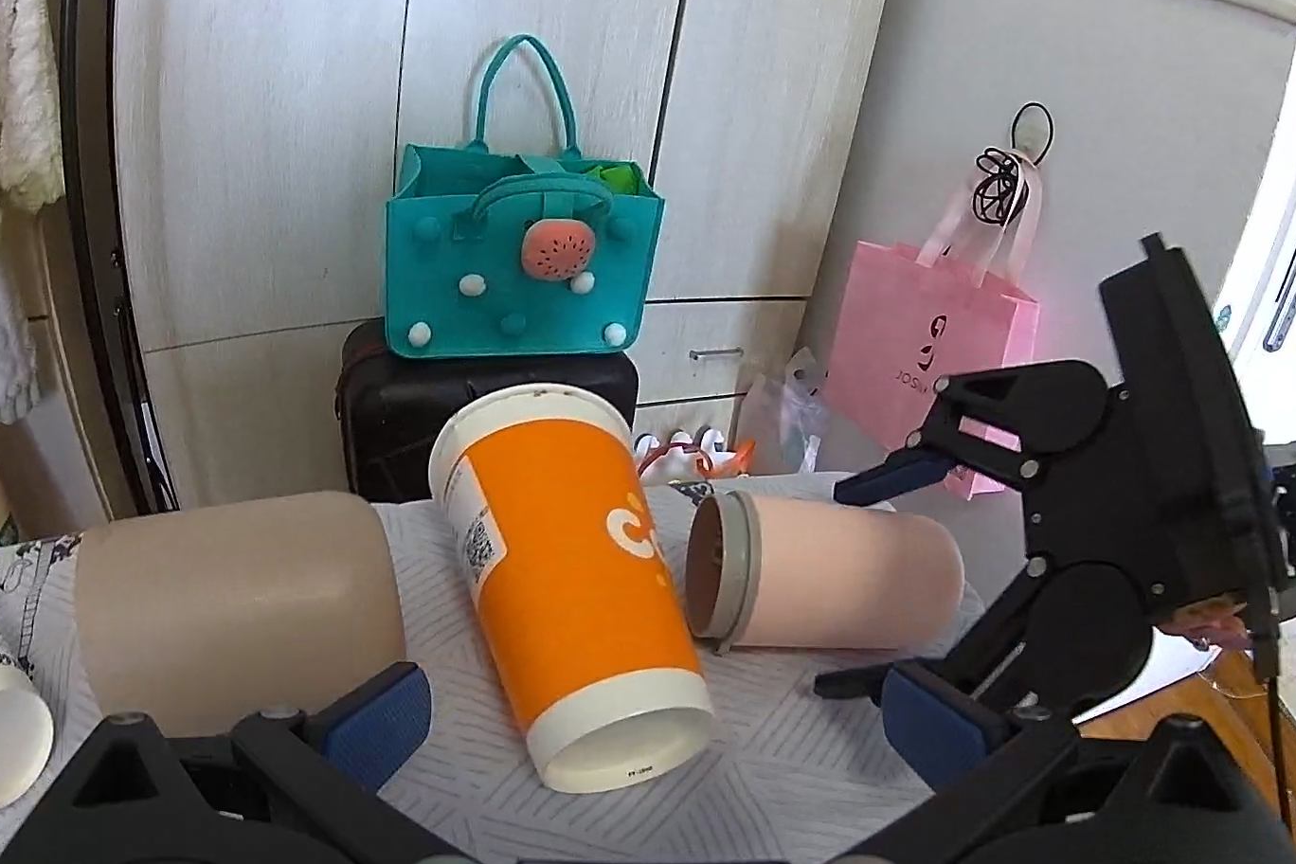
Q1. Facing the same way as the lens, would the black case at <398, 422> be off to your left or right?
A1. left

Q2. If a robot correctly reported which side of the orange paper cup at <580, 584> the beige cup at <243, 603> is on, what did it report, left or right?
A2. left

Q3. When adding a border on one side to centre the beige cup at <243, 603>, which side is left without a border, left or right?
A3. right

